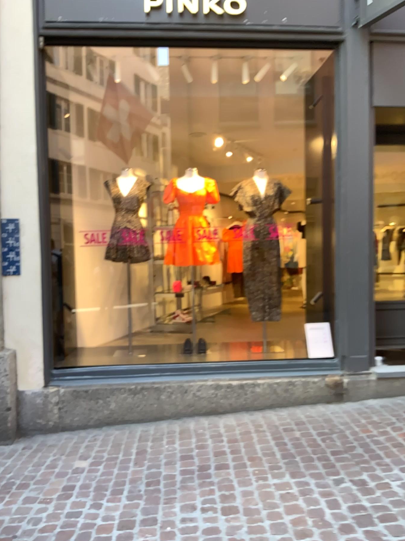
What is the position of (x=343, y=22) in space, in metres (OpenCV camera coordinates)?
(1.18, -2.07, 4.02)

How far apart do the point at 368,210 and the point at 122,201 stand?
2.17m

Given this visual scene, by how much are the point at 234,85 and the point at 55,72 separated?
1.61m

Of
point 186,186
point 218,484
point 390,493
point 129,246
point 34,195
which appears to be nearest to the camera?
point 390,493

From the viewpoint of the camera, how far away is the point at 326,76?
4.21 m

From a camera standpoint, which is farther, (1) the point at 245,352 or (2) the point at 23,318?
(1) the point at 245,352

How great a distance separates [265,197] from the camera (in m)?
4.50

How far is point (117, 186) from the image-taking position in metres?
4.40

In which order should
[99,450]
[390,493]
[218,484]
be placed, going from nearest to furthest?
[390,493] < [218,484] < [99,450]

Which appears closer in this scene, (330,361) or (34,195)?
(34,195)

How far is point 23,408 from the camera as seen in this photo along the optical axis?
3793 mm

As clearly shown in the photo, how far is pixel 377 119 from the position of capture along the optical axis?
4.23m

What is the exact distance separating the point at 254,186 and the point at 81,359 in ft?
7.29

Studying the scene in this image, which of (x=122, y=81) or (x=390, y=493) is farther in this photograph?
(x=122, y=81)

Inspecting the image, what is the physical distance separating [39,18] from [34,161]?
1.14 m

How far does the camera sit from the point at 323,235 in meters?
4.40

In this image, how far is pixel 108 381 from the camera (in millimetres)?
3961

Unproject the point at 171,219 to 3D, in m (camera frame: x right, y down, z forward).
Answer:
(-0.28, -0.46, 4.39)

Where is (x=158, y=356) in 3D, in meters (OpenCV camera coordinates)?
(-0.40, 0.77, 4.30)

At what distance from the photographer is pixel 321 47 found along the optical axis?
13.4 ft

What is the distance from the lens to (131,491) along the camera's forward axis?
9.24 feet

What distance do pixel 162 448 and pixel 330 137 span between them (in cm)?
292

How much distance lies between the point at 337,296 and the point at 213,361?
4.00ft
